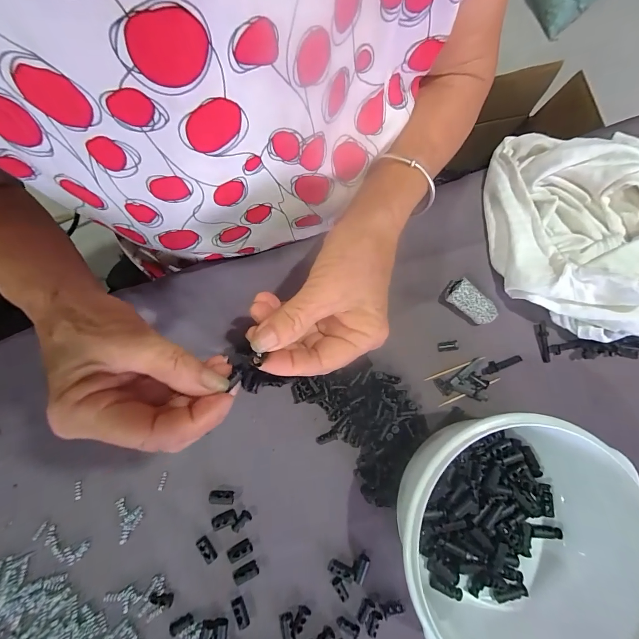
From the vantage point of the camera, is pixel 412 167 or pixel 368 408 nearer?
pixel 412 167

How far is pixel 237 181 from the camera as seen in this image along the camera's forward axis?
0.218 metres

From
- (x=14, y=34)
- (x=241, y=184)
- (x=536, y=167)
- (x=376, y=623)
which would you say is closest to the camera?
(x=14, y=34)

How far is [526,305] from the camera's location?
308 mm

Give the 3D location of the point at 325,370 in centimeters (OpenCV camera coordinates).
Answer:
(0.4, 3.2, 20.8)

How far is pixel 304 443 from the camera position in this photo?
284mm

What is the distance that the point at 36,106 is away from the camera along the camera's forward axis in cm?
16.3

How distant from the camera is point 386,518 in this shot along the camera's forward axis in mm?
268

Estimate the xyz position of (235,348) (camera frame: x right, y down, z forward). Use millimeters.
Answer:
(-75, 26, 293)

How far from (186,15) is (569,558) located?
1.358 ft

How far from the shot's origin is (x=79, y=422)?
0.158 metres

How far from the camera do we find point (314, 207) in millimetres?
256

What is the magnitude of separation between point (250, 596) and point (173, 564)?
0.215 ft

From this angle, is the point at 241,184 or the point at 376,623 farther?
the point at 376,623

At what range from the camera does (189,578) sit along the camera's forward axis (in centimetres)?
25.7

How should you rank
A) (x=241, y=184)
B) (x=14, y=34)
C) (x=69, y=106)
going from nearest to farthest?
(x=14, y=34), (x=69, y=106), (x=241, y=184)

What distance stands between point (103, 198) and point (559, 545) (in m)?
0.425

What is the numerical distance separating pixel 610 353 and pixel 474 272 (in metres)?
0.138

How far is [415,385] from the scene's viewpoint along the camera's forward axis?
0.288 m

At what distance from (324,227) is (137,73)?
169 millimetres

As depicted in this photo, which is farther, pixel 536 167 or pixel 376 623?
pixel 536 167

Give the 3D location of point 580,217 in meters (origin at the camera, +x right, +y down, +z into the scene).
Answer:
(0.237, -0.092, 0.297)

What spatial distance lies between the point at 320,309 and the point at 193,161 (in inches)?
4.53
